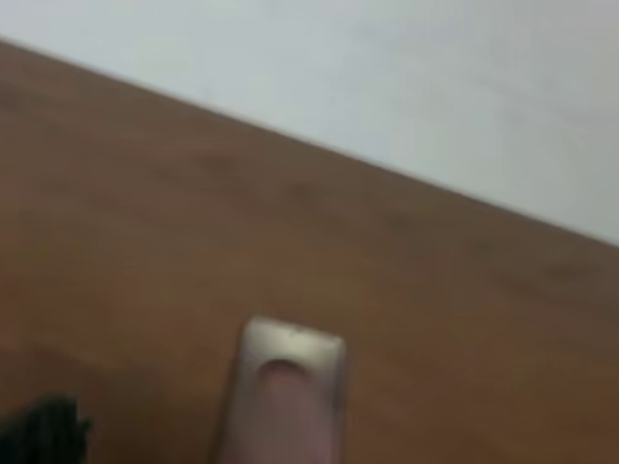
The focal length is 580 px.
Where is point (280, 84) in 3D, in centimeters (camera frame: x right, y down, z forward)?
(-3.0, -15.7, 62.0)

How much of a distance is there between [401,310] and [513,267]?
18.1cm

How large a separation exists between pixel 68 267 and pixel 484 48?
442mm

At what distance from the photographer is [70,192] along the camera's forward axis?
0.479 metres

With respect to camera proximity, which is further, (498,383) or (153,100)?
(153,100)

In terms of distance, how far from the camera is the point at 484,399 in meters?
0.457

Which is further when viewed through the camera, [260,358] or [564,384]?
[564,384]

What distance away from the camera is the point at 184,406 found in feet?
1.224

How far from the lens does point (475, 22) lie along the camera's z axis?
0.568 meters

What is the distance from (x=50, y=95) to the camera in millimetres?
565

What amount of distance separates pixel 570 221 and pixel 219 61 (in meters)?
0.471

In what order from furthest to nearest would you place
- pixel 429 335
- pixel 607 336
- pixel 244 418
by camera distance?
pixel 607 336 > pixel 429 335 > pixel 244 418

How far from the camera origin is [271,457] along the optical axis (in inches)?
13.98

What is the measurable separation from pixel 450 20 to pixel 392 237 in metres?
0.227

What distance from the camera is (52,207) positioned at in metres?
0.462

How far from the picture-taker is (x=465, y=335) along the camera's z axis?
50.6 centimetres

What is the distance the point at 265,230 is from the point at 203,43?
0.707 feet

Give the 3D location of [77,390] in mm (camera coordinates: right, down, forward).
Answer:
(-138, 95, 360)

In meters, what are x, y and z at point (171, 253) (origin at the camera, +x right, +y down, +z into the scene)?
(-0.107, 0.017, 0.467)

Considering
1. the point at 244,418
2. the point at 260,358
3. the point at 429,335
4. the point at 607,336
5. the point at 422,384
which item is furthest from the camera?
the point at 607,336

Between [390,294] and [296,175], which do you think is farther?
[296,175]

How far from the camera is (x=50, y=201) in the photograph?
1.527ft

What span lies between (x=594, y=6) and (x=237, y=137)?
1.279 ft
